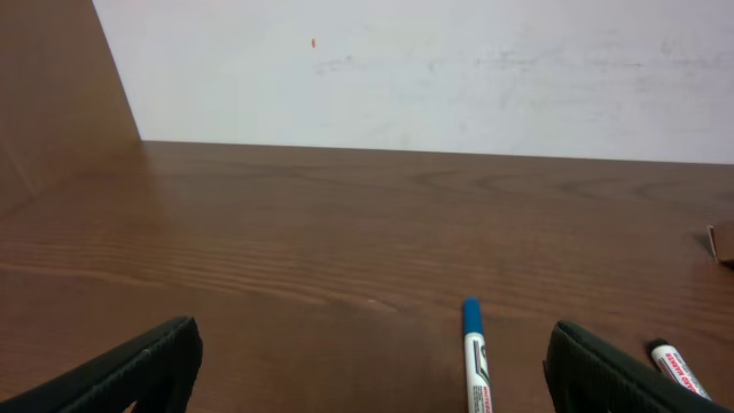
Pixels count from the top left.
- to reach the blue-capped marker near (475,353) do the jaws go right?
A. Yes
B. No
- A. Yes
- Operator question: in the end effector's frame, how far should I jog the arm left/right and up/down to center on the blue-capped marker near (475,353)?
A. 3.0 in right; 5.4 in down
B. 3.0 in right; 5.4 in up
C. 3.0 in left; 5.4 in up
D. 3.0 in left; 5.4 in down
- A. 3.0 in right; 5.4 in down
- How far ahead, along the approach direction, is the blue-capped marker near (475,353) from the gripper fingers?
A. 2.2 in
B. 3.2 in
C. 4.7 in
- C. 4.7 in
